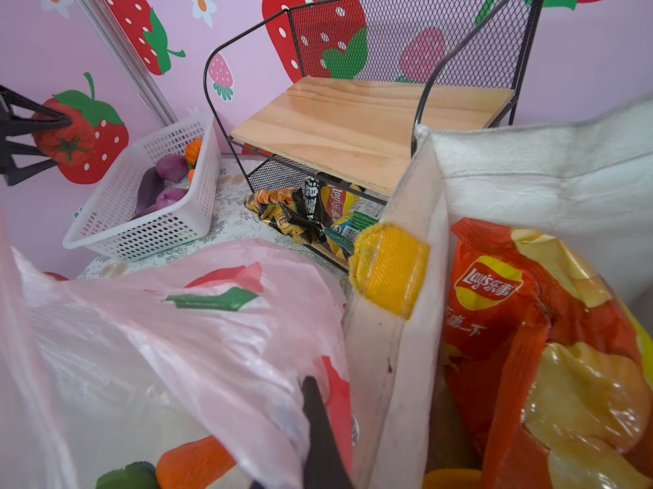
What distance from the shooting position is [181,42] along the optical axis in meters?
0.539

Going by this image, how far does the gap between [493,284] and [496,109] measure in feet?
0.513

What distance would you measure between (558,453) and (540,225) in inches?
4.17

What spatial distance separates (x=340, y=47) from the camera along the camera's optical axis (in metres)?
0.428

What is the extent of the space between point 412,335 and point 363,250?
0.041 metres

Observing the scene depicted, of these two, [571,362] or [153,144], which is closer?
[571,362]

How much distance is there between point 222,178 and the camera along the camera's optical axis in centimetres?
63.1

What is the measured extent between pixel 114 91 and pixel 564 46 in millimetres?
831

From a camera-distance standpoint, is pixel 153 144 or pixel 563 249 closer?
pixel 563 249

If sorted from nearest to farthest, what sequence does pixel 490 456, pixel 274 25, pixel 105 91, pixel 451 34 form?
pixel 490 456
pixel 451 34
pixel 274 25
pixel 105 91

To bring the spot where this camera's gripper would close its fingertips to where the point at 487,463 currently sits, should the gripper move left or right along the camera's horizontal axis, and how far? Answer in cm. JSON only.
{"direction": "right", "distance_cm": 8.1}

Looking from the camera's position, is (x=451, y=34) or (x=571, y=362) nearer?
(x=571, y=362)

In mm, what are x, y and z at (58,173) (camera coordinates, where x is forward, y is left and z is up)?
(538, 581, 143)

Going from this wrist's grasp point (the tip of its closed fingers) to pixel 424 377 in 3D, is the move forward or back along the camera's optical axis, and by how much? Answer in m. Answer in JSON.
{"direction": "forward", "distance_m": 0.035}

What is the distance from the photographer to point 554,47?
33.6 centimetres

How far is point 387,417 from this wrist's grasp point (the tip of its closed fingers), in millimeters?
38

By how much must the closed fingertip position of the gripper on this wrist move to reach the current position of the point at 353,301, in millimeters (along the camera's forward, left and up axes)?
(19, -20, 27)

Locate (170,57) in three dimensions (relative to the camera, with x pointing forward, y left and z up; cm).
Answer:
(57.7, 35.2, 39.4)

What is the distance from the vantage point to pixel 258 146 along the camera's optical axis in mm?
329

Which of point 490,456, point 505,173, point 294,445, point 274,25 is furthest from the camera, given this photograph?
point 274,25

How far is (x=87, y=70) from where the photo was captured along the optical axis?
55.0cm

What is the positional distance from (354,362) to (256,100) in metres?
0.589

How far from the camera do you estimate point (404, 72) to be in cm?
41.8

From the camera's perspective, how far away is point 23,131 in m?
0.302

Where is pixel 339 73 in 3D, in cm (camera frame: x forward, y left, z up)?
(45.8, -2.0, 26.9)

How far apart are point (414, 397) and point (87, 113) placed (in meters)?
0.801

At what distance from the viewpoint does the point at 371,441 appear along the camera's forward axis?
4.07 inches
